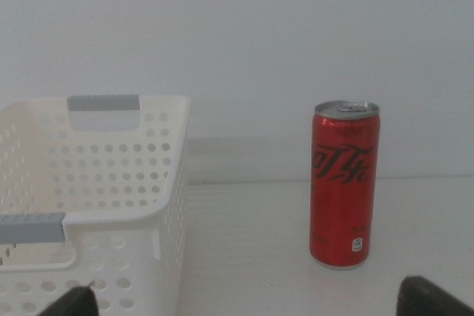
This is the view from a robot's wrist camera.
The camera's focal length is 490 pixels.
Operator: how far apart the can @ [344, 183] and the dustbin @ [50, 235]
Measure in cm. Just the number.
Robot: 23.7
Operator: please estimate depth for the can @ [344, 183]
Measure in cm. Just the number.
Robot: 40.2
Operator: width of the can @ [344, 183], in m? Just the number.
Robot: 0.052
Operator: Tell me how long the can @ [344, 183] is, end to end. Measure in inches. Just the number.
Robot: 5.8
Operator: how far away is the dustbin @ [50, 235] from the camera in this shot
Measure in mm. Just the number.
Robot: 265
